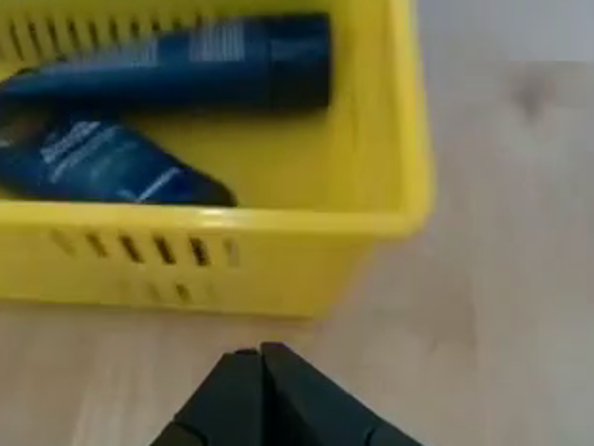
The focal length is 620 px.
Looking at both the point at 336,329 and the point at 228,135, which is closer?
the point at 336,329

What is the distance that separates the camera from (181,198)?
0.162 meters

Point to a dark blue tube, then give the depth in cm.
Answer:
[175,63], 17.9 cm

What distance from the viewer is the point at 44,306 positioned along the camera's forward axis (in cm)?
15.5

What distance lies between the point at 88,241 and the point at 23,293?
4.4cm

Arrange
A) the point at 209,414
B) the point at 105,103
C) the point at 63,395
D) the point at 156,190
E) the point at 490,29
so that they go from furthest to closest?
the point at 490,29, the point at 105,103, the point at 156,190, the point at 63,395, the point at 209,414

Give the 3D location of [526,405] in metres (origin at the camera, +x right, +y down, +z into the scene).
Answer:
(0.050, 0.041, 0.143)

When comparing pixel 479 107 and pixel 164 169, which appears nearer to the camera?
pixel 164 169

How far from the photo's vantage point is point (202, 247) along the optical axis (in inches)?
4.63

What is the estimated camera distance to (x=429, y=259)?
0.542ft

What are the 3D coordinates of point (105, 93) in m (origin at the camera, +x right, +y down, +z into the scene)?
(-0.058, -0.039, 0.183)

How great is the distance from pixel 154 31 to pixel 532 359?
5.54 inches

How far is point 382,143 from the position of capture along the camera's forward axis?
0.133 meters

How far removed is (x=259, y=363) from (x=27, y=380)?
0.078m

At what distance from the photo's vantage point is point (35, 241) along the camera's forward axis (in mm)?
118

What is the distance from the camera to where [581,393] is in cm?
14.5

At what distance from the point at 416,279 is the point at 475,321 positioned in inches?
0.67

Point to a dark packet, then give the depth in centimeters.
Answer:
(82, 156), 17.0 centimeters

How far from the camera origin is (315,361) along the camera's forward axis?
0.486 ft
